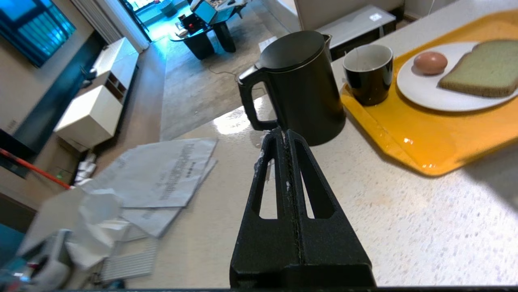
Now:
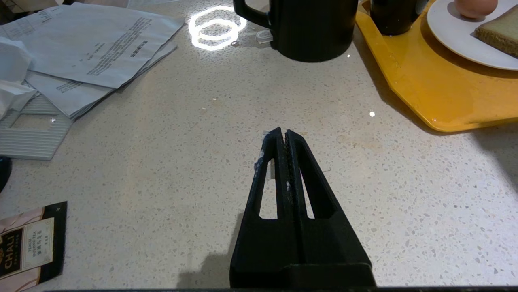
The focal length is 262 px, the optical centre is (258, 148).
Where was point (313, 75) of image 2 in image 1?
[323, 155]
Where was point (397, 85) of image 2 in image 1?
[388, 149]
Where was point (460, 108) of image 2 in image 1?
[446, 150]
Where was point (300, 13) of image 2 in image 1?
[299, 118]
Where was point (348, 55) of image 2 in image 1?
[346, 130]
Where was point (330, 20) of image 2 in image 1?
[322, 116]
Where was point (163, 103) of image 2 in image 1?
[219, 208]
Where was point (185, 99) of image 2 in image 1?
[234, 201]
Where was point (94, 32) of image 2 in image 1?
[156, 165]
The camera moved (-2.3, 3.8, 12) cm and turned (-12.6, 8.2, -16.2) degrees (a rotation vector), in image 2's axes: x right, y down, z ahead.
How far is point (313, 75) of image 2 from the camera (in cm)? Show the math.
Same point in image 1: (323, 155)
Lens distortion: small
With the camera's turn undone = (323, 155) rotated by (12.6, -8.2, 16.2) degrees = (289, 111)
Parallax in y = 111 - 75 = 36 px
Pixels from centre = 111 - 148 = -37 px
Depth = (focal length * move down - pixels from centre * move ahead) / parallax = (262 * 3.8 - (-37) * 12) / 36 = (995.6 - (-444)) / 36 = 1439.6 / 36 = 40.0 cm
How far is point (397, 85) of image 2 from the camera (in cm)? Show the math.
Same point in image 1: (388, 149)
Lens distortion: small
With the camera's turn undone = (388, 149) rotated by (12.6, -8.2, 16.2) degrees = (348, 123)
Parallax in x = 348 - 397 = -49 px
Pixels from centre = 348 - 258 = 90 px
Depth = (focal length * move right - pixels from centre * move ahead) / parallax = (262 * (-2.3) - 90 * 12) / (-49) = (-602.6 - 1080) / (-49) = -1682.6 / (-49) = 34.3 cm
